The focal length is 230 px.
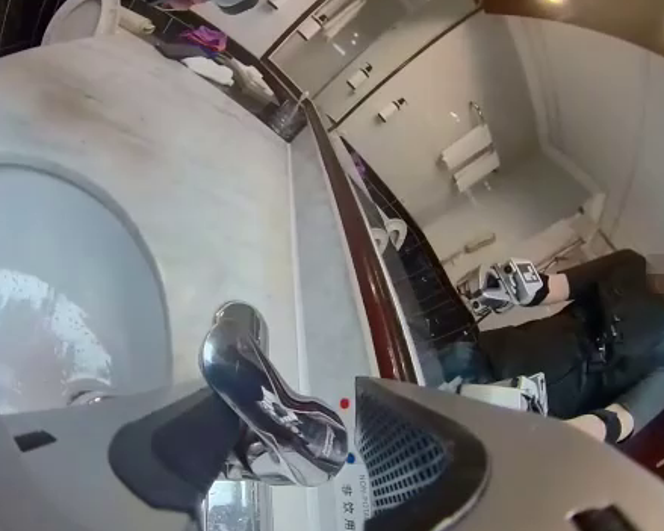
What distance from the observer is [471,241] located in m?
1.56

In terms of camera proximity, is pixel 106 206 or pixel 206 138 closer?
pixel 106 206

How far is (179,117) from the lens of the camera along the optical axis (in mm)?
318

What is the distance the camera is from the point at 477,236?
1542 mm

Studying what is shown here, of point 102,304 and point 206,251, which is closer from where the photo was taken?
point 102,304

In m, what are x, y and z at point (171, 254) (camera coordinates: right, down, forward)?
(-0.168, -0.011, 0.204)

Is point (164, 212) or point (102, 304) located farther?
point (164, 212)

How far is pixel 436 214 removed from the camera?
5.683ft

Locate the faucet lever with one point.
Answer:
(259, 397)

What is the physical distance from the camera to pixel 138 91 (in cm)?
25.8

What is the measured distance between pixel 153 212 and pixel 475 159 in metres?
1.75

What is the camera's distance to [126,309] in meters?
0.15

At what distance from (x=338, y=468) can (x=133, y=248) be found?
9.82 inches

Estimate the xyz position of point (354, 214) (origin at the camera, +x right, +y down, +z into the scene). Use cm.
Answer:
(3.4, -7.4, 32.9)

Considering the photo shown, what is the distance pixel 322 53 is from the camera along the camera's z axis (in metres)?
0.91

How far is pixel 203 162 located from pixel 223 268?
19.9 cm

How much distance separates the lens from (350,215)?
0.33 meters

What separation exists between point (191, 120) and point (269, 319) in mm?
404
